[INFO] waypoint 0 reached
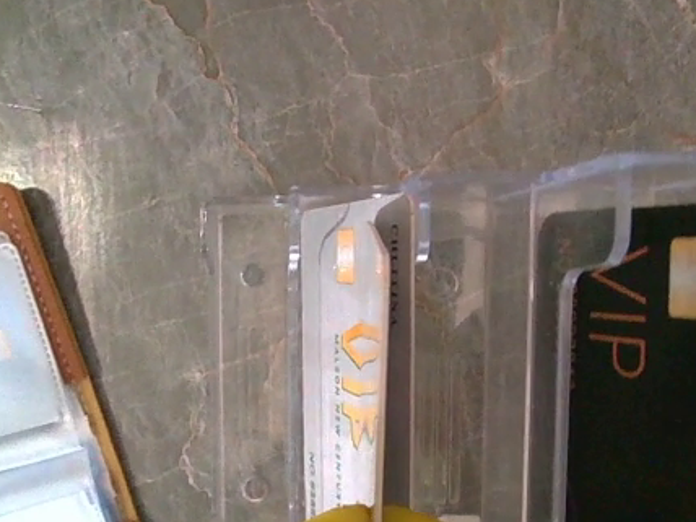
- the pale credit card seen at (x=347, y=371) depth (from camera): 12.9 centimeters
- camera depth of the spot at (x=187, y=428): 18.3 centimeters
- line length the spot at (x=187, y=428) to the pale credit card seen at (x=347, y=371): 7.6 centimeters
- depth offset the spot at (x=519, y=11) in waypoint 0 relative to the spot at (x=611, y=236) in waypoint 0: 8.2 centimeters
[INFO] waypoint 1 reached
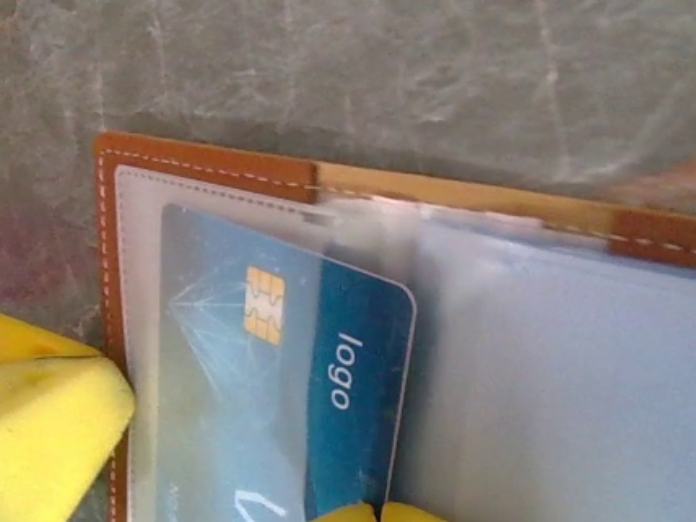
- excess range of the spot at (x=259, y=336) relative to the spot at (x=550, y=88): 2.3 centimeters
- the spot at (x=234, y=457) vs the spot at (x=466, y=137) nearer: the spot at (x=466, y=137)
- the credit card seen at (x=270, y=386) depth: 10.1 centimeters
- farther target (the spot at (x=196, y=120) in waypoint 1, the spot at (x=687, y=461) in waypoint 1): the spot at (x=196, y=120) in waypoint 1
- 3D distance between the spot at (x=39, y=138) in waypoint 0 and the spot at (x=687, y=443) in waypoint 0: 17.8 centimeters
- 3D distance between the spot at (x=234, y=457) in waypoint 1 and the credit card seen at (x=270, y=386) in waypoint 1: 1.8 centimeters
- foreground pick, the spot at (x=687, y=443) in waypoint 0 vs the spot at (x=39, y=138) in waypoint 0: the spot at (x=687, y=443) in waypoint 0
